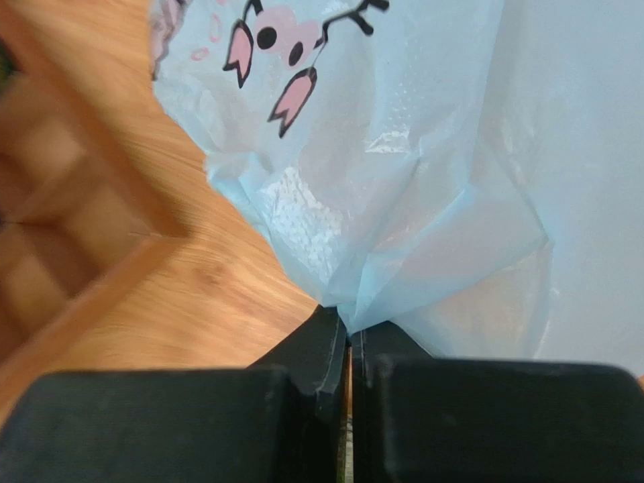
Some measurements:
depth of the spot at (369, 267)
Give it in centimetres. ~10.3 centimetres
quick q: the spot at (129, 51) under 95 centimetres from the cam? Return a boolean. true
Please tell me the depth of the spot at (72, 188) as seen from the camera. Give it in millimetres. ~363 millimetres
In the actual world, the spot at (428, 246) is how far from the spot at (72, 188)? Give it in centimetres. ~34.8 centimetres
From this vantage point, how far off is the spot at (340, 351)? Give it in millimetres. ~86 millimetres
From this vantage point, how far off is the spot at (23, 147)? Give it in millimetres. ~403 millimetres
